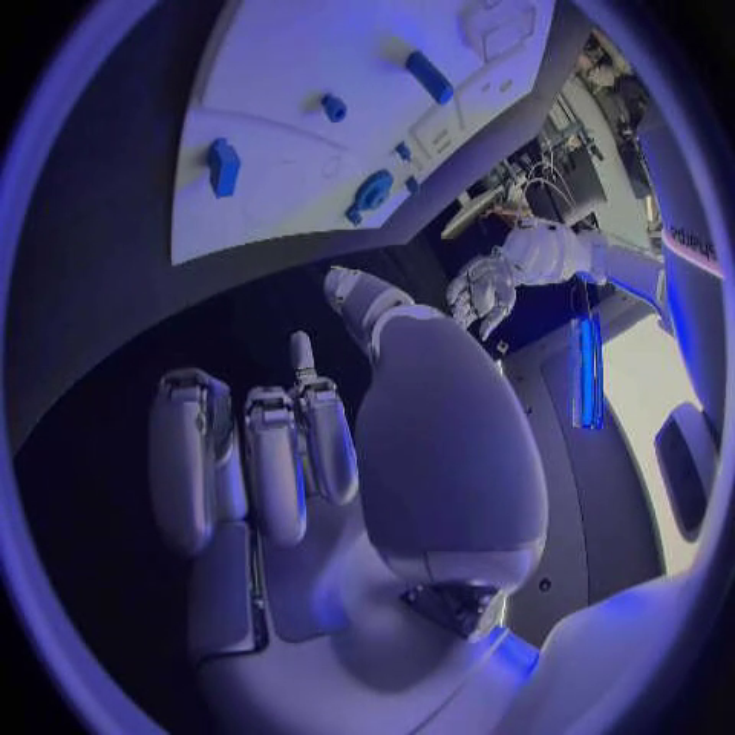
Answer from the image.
From the viewpoint of this photo, the spot at pixel x=429, y=196 is 445 mm away.
Measured from the camera, the closer of the spot at pixel x=415, y=140 and the spot at pixel x=293, y=158 is the spot at pixel x=293, y=158.
The range from the camera to the spot at pixel x=512, y=345 is 2568 mm.
Measured point to point, the spot at pixel x=429, y=196 and the spot at pixel x=293, y=158 are 443 mm apart.
From the viewpoint of this photo, the spot at pixel x=310, y=215 is 221 mm away.
